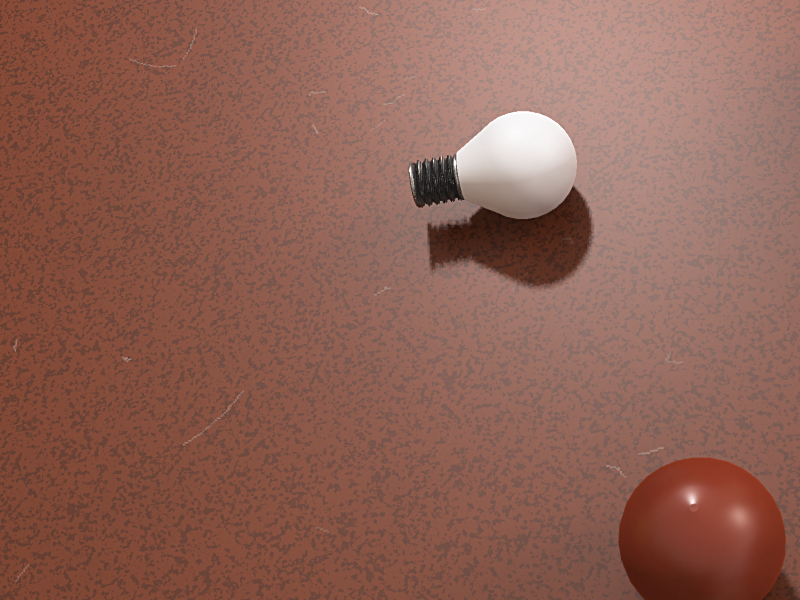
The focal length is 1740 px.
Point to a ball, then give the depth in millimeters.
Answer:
[702,533], 401 millimeters

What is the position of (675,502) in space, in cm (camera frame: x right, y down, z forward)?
(6.4, 4.7, 40.5)

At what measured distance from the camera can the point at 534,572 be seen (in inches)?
17.61

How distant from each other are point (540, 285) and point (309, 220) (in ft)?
0.248

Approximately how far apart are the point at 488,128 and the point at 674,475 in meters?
0.123

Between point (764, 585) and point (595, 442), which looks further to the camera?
point (595, 442)

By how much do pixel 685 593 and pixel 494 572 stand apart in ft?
0.204

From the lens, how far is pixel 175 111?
0.553 meters

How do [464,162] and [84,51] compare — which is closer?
[464,162]

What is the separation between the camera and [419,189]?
1.620ft

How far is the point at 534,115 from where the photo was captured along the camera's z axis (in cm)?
48.6

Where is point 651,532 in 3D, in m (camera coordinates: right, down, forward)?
(0.059, 0.054, 0.406)

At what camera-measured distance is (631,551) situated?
1.351ft

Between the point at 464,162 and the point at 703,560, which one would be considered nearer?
the point at 703,560

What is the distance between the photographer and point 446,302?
1.620 feet

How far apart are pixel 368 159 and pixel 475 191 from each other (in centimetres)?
5.1

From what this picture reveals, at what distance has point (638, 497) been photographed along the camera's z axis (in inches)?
16.34

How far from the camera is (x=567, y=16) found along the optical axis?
53.4 centimetres
